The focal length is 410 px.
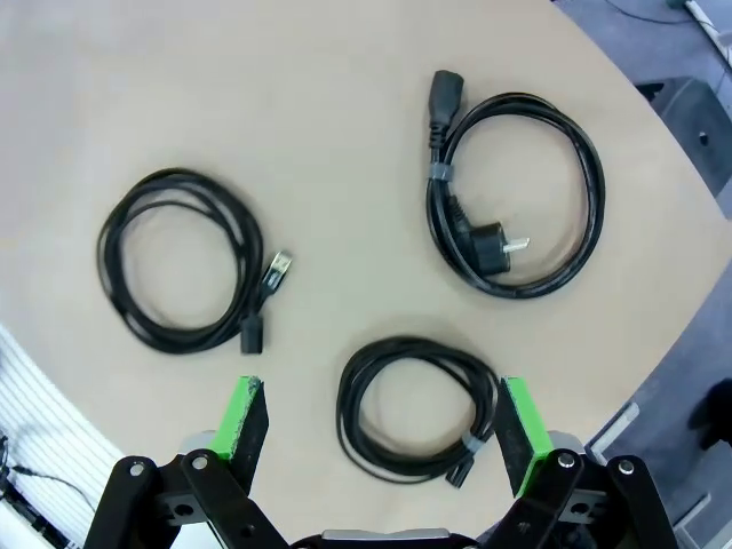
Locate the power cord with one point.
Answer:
(583,216)

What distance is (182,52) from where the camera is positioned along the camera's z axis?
28.5cm

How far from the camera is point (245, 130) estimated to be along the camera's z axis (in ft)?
0.979

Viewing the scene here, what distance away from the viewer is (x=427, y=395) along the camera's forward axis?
1.106 ft

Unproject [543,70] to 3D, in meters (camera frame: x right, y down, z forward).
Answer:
(0.141, -0.171, 0.280)

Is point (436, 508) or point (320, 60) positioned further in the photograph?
point (436, 508)

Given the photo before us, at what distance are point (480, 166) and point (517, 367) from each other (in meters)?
0.169

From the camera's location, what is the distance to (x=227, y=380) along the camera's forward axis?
0.340 meters

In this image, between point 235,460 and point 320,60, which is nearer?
point 235,460

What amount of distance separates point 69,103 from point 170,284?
21.1cm

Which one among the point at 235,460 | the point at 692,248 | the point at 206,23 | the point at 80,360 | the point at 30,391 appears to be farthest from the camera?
the point at 30,391

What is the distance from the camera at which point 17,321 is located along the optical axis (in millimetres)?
341

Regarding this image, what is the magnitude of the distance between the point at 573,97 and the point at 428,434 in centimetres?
31.2

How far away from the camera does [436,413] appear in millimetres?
340

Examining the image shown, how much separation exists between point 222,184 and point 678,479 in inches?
84.19

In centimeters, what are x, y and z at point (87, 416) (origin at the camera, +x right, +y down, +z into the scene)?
(-30.4, 14.5, 35.9)

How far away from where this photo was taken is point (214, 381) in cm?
34.1

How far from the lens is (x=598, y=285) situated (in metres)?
0.314
